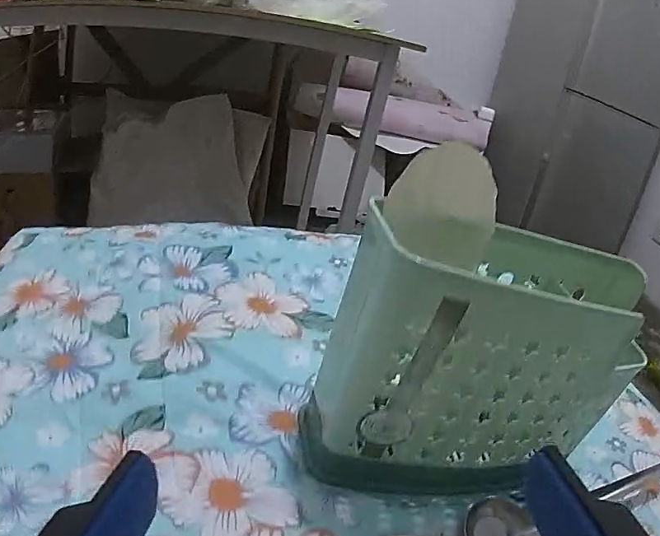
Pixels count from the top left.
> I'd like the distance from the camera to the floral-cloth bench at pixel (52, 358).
About 28.4 cm from the camera.
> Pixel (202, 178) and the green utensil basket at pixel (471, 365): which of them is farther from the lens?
Looks like pixel (202, 178).
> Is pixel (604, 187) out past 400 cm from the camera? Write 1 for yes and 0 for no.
0
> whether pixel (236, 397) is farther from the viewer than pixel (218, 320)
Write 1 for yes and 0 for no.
0
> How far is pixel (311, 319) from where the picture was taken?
Pixel (311, 319) sits about 37.1 cm away.
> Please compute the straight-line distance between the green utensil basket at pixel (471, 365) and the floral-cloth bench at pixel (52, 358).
It's about 25.0 cm.
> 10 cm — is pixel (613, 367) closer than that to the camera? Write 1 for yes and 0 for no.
0
